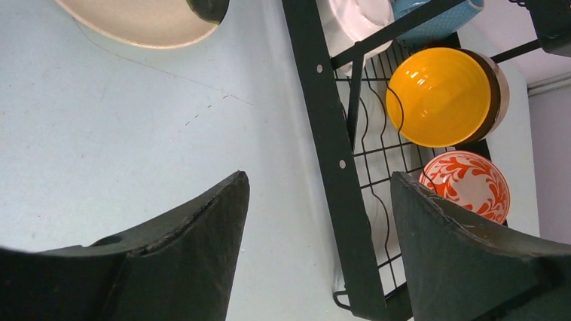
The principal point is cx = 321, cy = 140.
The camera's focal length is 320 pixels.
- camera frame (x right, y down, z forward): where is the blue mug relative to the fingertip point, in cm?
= 15.8, -16.7, 27.4
